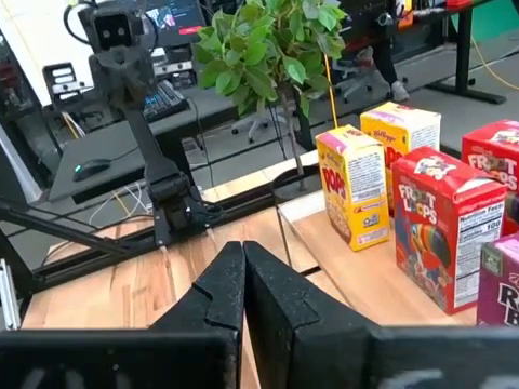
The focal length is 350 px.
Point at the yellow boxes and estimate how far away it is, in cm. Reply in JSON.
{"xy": [356, 185], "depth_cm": 35.3}
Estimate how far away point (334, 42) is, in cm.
51.5
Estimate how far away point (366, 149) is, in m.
0.339
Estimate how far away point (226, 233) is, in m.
0.754
